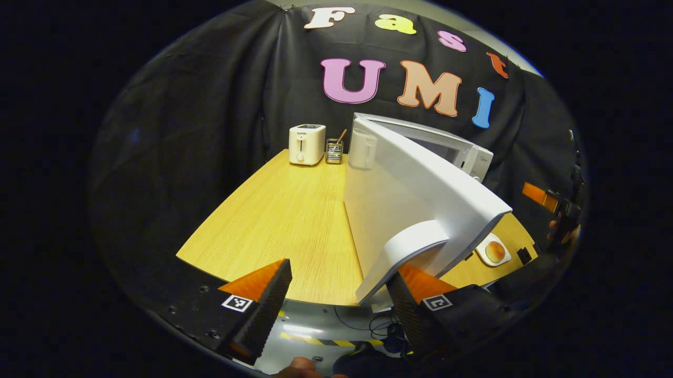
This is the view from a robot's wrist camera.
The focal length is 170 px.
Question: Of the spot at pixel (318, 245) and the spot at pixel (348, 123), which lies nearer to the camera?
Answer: The spot at pixel (318, 245).

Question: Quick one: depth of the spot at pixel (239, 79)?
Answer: 47.1 cm.

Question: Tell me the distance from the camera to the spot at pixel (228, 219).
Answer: 32.7 cm.

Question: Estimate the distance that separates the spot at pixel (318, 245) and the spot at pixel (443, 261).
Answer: 24.1 cm.

